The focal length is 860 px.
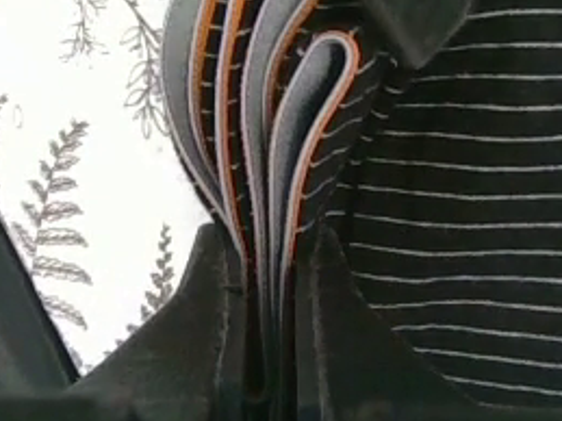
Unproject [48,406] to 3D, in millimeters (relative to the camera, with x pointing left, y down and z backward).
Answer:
(9, 8, -35)

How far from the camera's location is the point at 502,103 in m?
0.152

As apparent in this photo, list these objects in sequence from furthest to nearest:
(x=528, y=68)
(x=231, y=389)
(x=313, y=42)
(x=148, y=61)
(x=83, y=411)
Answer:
(x=148, y=61) → (x=528, y=68) → (x=313, y=42) → (x=231, y=389) → (x=83, y=411)

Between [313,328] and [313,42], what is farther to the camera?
[313,42]

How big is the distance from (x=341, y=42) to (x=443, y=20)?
15 mm

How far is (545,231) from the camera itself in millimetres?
152

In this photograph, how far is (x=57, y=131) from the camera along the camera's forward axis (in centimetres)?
18.0

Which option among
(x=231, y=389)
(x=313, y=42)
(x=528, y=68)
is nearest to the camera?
(x=231, y=389)

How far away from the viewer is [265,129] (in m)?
0.123

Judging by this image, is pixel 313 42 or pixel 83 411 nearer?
pixel 83 411

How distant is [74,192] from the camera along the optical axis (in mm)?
180

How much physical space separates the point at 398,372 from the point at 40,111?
4.67 inches

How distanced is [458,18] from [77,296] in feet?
0.340

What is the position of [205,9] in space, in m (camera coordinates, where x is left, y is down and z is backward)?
(0.011, -0.030, -0.125)

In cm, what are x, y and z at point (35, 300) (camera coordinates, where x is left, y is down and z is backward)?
(5.3, 1.9, -18.7)

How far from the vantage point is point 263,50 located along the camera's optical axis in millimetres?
123

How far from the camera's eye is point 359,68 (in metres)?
0.122

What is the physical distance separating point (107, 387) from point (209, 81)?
0.184 feet

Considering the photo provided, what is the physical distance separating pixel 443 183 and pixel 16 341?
10.0cm

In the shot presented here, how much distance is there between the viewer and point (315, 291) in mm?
113

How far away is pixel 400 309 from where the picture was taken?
0.160 meters

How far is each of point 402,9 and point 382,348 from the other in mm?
46

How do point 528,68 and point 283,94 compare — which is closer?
point 283,94
